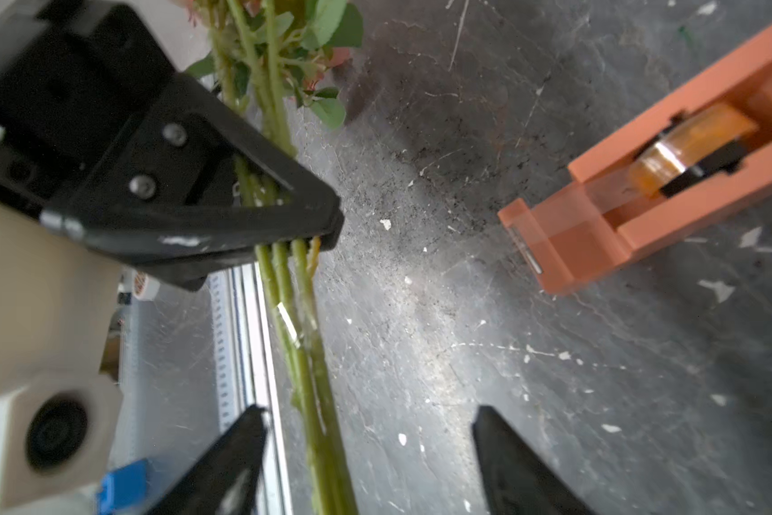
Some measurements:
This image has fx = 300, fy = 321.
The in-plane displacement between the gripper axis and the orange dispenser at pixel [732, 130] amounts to twelve centimetres to the right and eight centimetres up.
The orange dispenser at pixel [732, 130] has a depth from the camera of ten centimetres.
